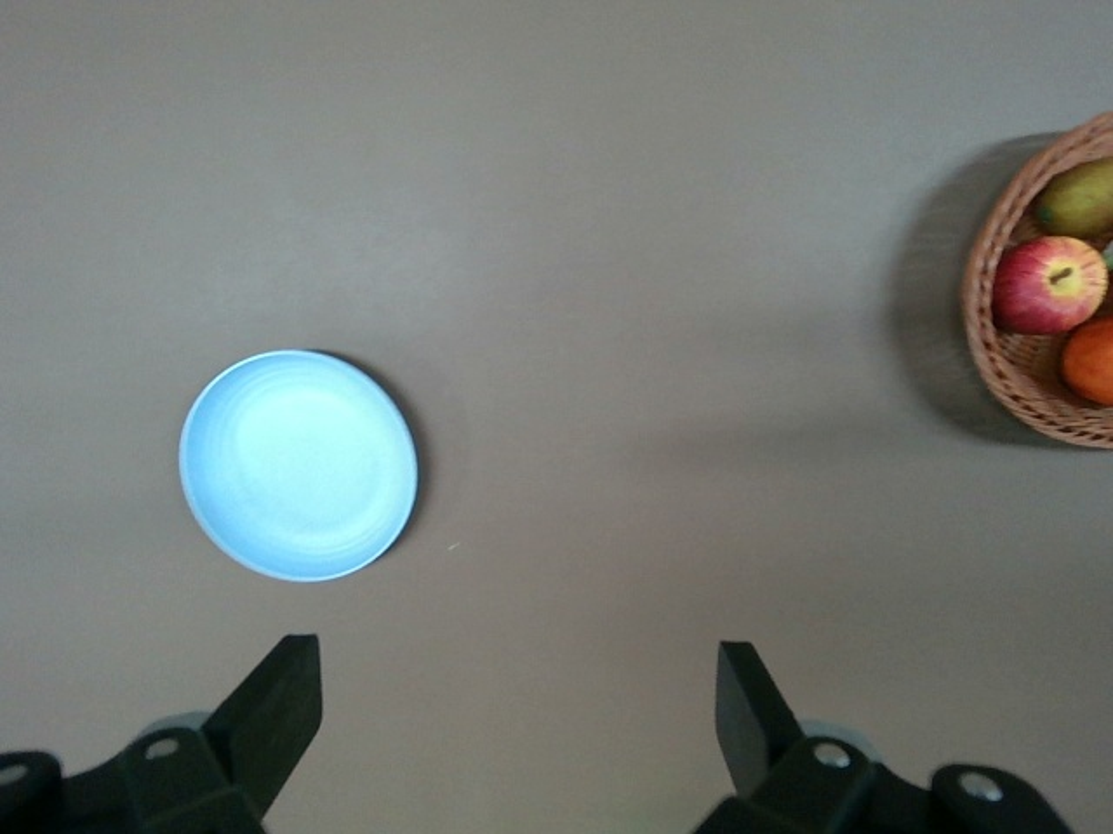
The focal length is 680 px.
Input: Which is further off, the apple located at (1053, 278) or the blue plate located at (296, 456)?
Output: the blue plate
